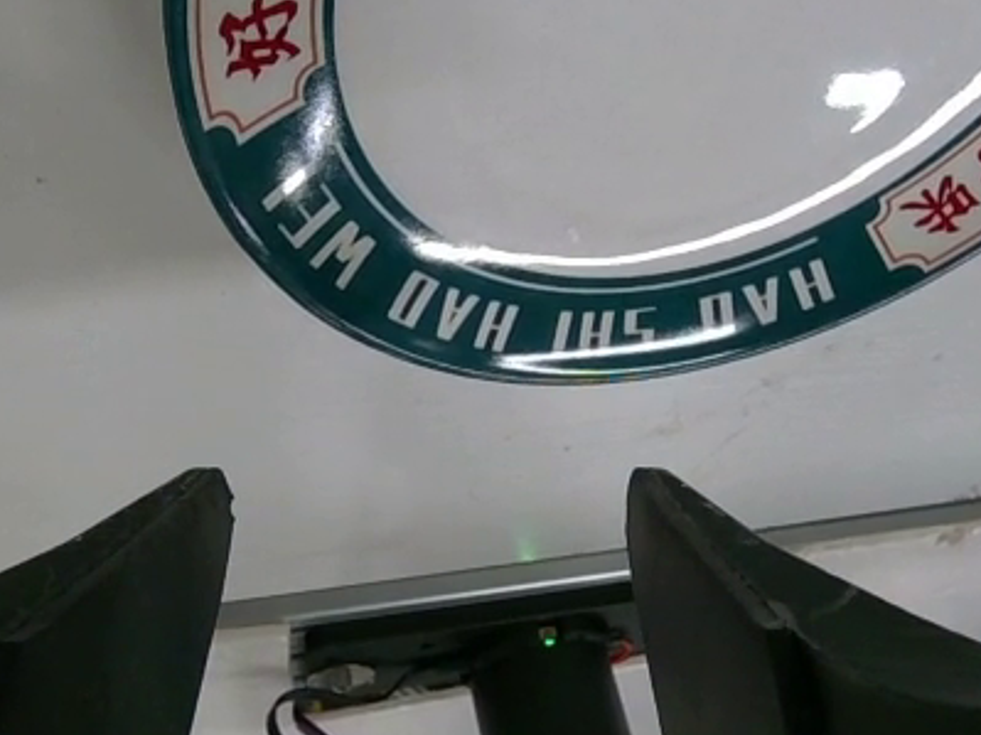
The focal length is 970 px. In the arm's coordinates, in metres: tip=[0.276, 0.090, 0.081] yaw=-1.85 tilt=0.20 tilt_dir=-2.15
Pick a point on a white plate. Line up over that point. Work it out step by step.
White plate: pixel (724, 25)
Spot straight below the gripper: (377, 262)
Offset right in the image ≈ 0.066 m
Offset up in the image ≈ 0.029 m
Image right, in the arm's axes = (cos(yaw), sin(yaw)) = (cos(-1.85), sin(-1.85)) = (-0.276, -0.961)
Image up, in the arm's axes = (-sin(yaw), cos(yaw)) = (0.961, -0.276)
Move = offset right × image right + offset up × image up = 0.066 × (-0.276, -0.961) + 0.029 × (0.961, -0.276) = (0.010, -0.071) m
New position = tip + move = (0.276, 0.090) + (0.010, -0.071) = (0.286, 0.019) m
Distance to move = √(0.010² + (-0.071)²) = 0.072 m
Lined up to begin with (within 0.02 m)? 0.072 ≥ 0.02, so no
